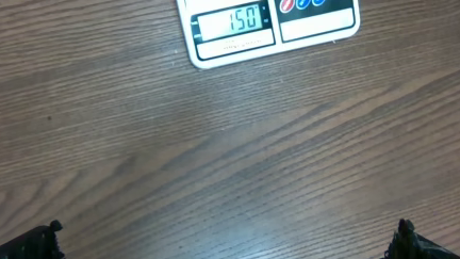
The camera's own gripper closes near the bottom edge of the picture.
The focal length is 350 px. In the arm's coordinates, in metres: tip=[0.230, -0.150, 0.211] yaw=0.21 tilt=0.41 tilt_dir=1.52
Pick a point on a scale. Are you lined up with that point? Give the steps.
Scale: pixel (267, 2)
Where the gripper would land: (201, 146)
Error right in the image ~ 0.054 m
Error up in the image ~ 0.124 m
Image right, in the arm's axes = (cos(yaw), sin(yaw)) = (cos(0.21), sin(0.21)) = (0.978, 0.208)
Image up, in the arm's axes = (-sin(yaw), cos(yaw)) = (-0.208, 0.978)
Move = error right * image right + error up * image up = 0.054 * (0.978, 0.208) + 0.124 * (-0.208, 0.978) = (0.027, 0.133) m
Target = tip + move = (0.230, -0.150) + (0.027, 0.133) = (0.257, -0.017) m
Distance to move = sqrt(0.027**2 + 0.133**2) = 0.136 m
Lined up (within 0.02 m)? 0.136 >= 0.02, so no
